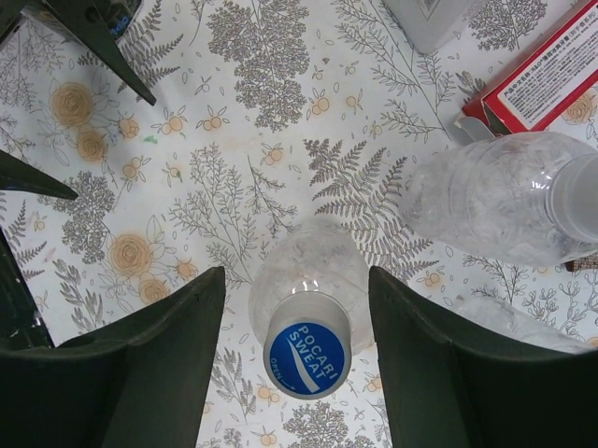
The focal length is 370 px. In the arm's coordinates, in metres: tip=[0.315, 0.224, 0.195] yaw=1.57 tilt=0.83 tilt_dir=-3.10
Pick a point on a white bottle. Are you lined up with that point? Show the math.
White bottle: at (431, 22)
Where the gripper would land if lowered vertically: (296, 275)
Gap right in the picture ~ 0.089 m
Gap up in the picture ~ 0.163 m
Picture right, in the arm's axes = (cos(yaw), sin(yaw)) = (cos(1.57), sin(1.57)) = (0.001, 1.000)
Picture up, in the arm's axes = (-sin(yaw), cos(yaw)) = (-1.000, 0.001)
Move = gap right * picture right + gap up * picture up = 0.089 * (0.001, 1.000) + 0.163 * (-1.000, 0.001) = (-0.163, 0.089) m
Target = tip + move = (0.315, 0.224) + (-0.163, 0.089) = (0.152, 0.313) m
Length of the move = sqrt((-0.163)**2 + 0.089**2) = 0.186 m
Lined up (within 0.02 m)? 0.186 >= 0.02, so no
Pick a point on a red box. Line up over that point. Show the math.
Red box: at (536, 88)
Where the gripper would land if lowered vertically: (296, 275)
Gap right in the picture ~ 0.170 m
Gap up in the picture ~ 0.118 m
Picture right, in the arm's axes = (cos(yaw), sin(yaw)) = (cos(1.57), sin(1.57)) = (0.001, 1.000)
Picture up, in the arm's axes = (-sin(yaw), cos(yaw)) = (-1.000, 0.001)
Move = gap right * picture right + gap up * picture up = 0.170 * (0.001, 1.000) + 0.118 * (-1.000, 0.001) = (-0.118, 0.170) m
Target = tip + move = (0.315, 0.224) + (-0.118, 0.170) = (0.197, 0.394) m
Length of the move = sqrt((-0.118)**2 + 0.170**2) = 0.207 m
Lined up to begin with (within 0.02 m)? 0.207 >= 0.02, so no
